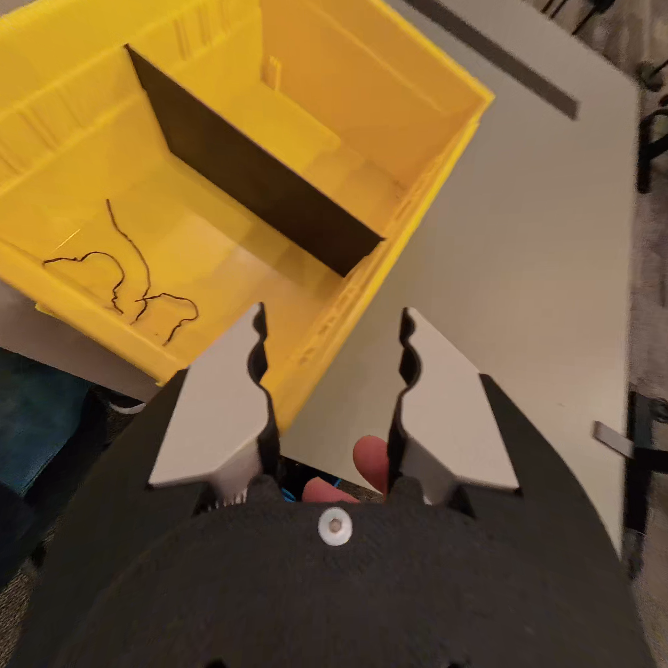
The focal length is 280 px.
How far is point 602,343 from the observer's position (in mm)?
325

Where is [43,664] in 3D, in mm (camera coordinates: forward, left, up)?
(38, 40, -45)

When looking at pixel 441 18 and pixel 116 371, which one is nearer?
pixel 116 371

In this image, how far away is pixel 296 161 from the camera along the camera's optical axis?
26.9 centimetres

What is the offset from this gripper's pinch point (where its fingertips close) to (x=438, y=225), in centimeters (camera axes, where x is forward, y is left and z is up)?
(15.1, -11.3, 10.2)

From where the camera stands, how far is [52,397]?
0.827 feet

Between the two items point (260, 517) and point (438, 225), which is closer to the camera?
point (260, 517)

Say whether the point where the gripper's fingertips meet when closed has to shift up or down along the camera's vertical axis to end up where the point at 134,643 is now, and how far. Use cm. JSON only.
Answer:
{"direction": "down", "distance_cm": 5.6}

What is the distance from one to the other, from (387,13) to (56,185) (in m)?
0.25

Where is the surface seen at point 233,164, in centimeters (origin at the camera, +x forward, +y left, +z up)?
(20.3, 7.2, 12.3)

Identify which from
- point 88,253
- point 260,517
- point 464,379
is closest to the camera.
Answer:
point 260,517

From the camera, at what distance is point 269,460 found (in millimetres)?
75

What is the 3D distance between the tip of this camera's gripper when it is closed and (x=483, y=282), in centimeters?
22.3

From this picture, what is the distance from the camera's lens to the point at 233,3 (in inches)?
8.23

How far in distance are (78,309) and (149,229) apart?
0.11m

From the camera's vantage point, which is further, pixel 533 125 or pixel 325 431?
pixel 533 125

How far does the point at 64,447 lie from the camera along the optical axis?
287mm

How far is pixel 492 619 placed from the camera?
0.131ft

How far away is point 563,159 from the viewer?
387 mm

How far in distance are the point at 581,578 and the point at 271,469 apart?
66mm

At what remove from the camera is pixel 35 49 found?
0.446 ft

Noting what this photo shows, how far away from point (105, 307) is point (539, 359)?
0.40 m

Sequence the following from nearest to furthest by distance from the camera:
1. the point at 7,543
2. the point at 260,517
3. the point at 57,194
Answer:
the point at 260,517 → the point at 57,194 → the point at 7,543

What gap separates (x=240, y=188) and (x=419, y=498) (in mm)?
244

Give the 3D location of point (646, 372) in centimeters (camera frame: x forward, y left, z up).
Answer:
(134.4, -150.0, -18.3)

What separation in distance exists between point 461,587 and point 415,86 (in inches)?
11.82

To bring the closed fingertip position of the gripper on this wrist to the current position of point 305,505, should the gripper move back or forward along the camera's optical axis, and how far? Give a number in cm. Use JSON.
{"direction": "back", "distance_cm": 10.0}
